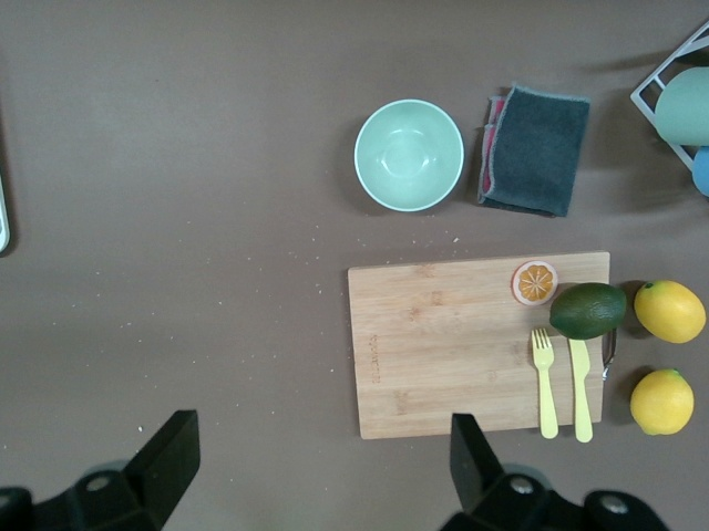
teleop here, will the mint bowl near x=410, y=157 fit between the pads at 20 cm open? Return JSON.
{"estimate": true}
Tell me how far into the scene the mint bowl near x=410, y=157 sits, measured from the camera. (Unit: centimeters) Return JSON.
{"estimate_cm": 51}
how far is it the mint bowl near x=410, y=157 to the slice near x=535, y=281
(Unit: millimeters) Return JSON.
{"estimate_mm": 220}
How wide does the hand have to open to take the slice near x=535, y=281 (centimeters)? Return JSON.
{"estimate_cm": 6}
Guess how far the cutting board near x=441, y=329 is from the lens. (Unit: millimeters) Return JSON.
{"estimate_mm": 552}
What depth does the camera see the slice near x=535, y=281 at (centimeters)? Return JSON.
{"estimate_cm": 53}
